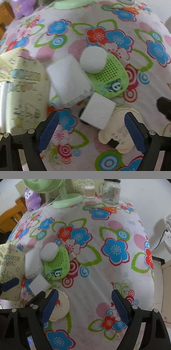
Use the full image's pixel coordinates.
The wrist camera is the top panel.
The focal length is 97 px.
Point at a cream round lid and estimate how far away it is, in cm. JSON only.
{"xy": [121, 131], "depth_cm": 14.2}
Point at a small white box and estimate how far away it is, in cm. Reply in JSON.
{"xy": [98, 112], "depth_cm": 13.4}
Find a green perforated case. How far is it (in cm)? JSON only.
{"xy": [109, 76], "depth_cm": 17.4}
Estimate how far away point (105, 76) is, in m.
0.175
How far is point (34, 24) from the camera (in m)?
0.255
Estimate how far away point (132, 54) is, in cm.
19.6
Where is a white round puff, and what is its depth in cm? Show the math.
Pixel: (94, 59)
Endpoints: (81, 56), (106, 63)
Size in the image = √((106 - 81)² + (63 - 56)²) = 26 px
Actual size ≈ 4.7 cm
Depth = focal length · actual size / size in the image = 97 · 4.7 / 26 = 17.5 cm
